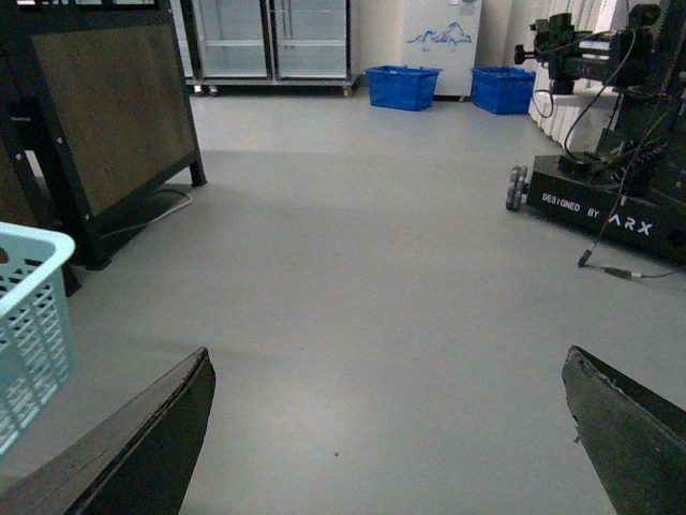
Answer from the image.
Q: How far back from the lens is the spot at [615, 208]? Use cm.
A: 119.0 cm
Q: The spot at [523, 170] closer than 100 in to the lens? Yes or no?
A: yes
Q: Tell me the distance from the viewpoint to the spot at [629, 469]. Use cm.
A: 7.9 cm
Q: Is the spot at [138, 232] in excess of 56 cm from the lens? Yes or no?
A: yes
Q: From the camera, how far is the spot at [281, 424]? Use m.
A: 0.743 m
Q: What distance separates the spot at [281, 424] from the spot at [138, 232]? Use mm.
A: 938 mm
